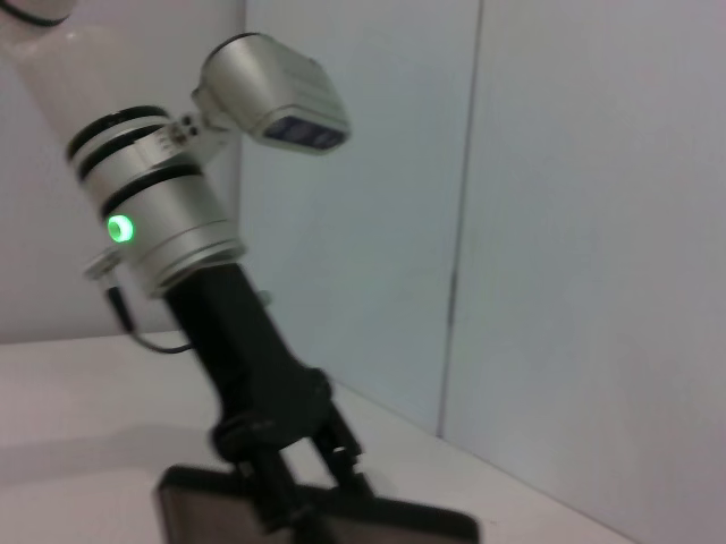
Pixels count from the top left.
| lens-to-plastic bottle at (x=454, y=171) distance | Plastic bottle not found |
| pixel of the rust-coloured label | No rust-coloured label visible |
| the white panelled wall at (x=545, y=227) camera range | 51.4 cm |
